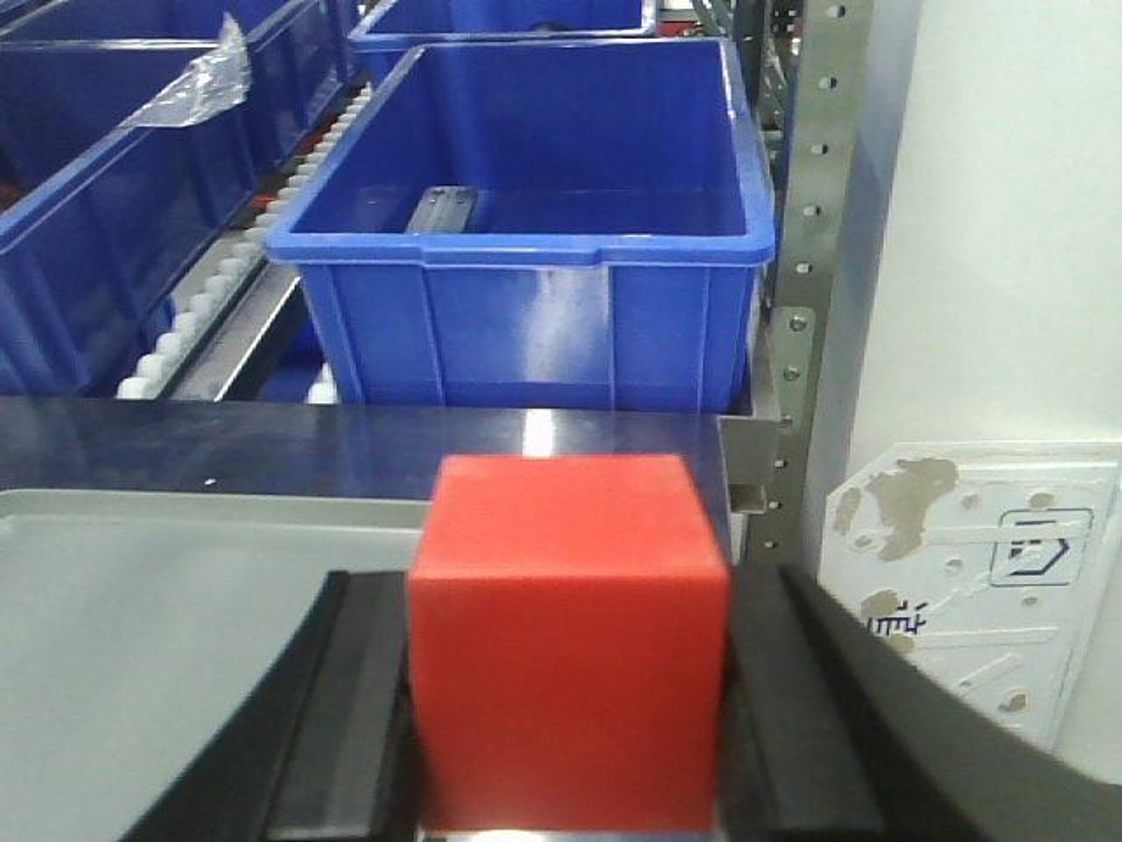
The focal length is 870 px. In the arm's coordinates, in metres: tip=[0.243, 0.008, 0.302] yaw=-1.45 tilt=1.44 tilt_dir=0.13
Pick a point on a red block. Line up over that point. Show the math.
Red block: pixel (565, 642)
Spot straight below the gripper: (560, 610)
Error right in the image: about 0.001 m
Error up in the image: about -0.023 m
Image right, in the arm's axes = (cos(yaw), sin(yaw)) = (cos(-1.45), sin(-1.45)) = (0.121, -0.993)
Image up, in the arm's axes = (-sin(yaw), cos(yaw)) = (0.993, 0.121)
Move = error right * image right + error up * image up = 0.001 * (0.121, -0.993) + (-0.023) * (0.993, 0.121) = (-0.023, -0.004) m
Goal = tip + move = (0.243, 0.008) + (-0.023, -0.004) = (0.220, 0.004) m
Length of the move = sqrt((-0.023)^2 + (-0.004)^2) = 0.023 m
Lined up before the move (within 0.02 m)? 0.023 >= 0.02, so no
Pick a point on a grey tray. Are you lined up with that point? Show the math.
Grey tray: pixel (121, 595)
Spot straight below the gripper: (560, 610)
Error right in the image: about -0.250 m
Error up in the image: about 0.275 m
Image right, in the arm's axes = (cos(yaw), sin(yaw)) = (cos(-1.45), sin(-1.45)) = (0.121, -0.993)
Image up, in the arm's axes = (-sin(yaw), cos(yaw)) = (0.993, 0.121)
Move = error right * image right + error up * image up = -0.250 * (0.121, -0.993) + 0.275 * (0.993, 0.121) = (0.243, 0.282) m
Goal = tip + move = (0.243, 0.008) + (0.243, 0.282) = (0.486, 0.290) m
Length of the move = sqrt(0.243^2 + 0.282^2) = 0.372 m
Lined up (within 0.02 m)? 0.372 >= 0.02, so no
